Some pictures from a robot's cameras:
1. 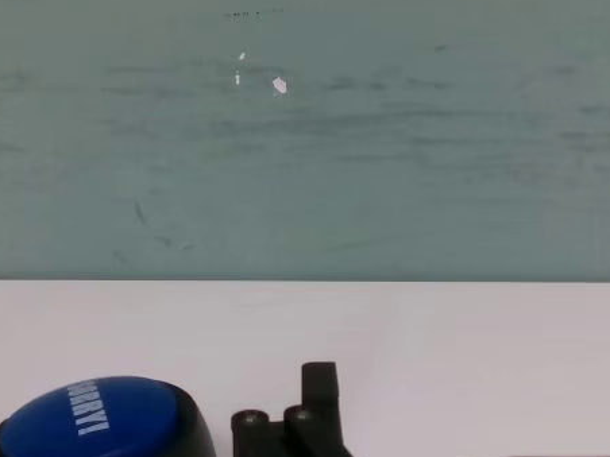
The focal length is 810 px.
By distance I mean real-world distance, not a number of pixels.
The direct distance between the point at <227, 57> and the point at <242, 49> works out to 0.011 meters.
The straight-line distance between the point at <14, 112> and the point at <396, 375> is 0.317 meters.
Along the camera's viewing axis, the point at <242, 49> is 0.487 meters out.
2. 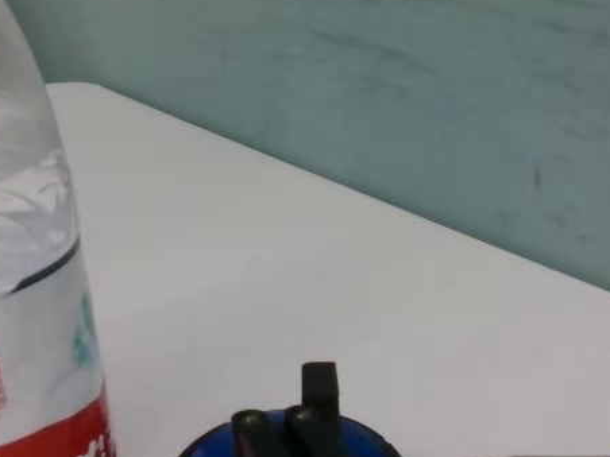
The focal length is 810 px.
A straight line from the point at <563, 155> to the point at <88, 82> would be 0.616 meters long.
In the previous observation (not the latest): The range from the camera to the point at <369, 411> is 0.354 meters.
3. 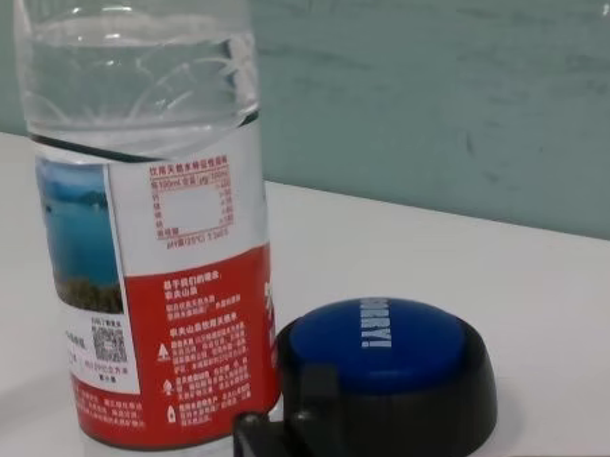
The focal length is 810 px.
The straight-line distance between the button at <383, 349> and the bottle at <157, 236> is 0.106 meters.
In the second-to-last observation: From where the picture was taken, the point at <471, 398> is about 0.341 meters away.
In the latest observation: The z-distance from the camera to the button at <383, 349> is 0.285 meters.
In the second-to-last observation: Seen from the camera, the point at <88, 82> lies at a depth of 0.902 meters.
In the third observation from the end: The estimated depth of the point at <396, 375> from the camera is 0.384 meters.
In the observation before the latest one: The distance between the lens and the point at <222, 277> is 0.454 meters.
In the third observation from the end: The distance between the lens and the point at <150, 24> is 0.497 meters.
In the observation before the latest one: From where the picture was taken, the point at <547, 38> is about 0.413 meters away.
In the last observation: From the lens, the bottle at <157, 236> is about 0.212 meters away.
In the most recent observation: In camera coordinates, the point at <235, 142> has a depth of 0.219 meters.
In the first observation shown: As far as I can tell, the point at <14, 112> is 0.540 meters from the camera.
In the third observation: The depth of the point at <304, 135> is 0.611 meters.
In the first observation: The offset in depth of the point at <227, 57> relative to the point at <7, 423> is 0.191 meters.
